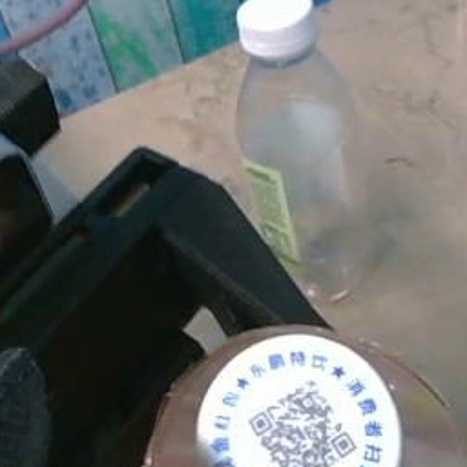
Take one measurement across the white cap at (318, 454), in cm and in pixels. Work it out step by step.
Actual size ~ 2.7 cm
Opposite edges: (199, 454), (400, 454)
Size in pixels = 400 - 199 = 201 px
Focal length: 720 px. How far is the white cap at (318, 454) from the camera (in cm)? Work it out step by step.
Distance from the camera = focal length * actual size / size in pixels = 720 * 2.7 / 201 = 9.7 cm
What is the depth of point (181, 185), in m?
0.187
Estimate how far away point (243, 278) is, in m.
0.171
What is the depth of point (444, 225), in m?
0.495
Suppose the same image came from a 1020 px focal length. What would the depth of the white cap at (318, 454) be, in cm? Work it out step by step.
Distance from the camera = focal length * actual size / size in pixels = 1020 * 2.7 / 201 = 13.7 cm
